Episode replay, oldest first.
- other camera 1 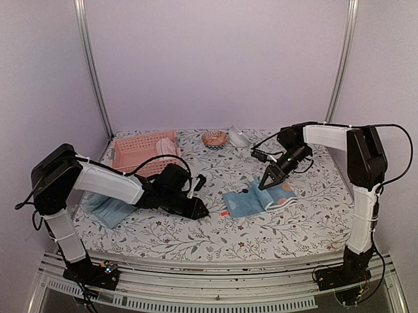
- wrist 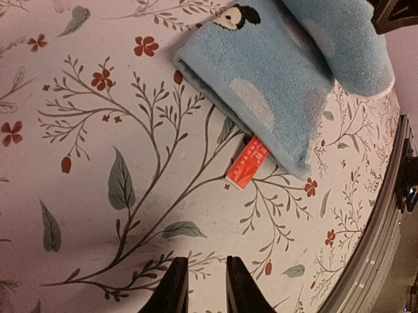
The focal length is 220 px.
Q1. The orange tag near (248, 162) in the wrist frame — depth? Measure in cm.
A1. 14.1cm.

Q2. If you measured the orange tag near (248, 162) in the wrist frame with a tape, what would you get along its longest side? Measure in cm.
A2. 3.4cm.

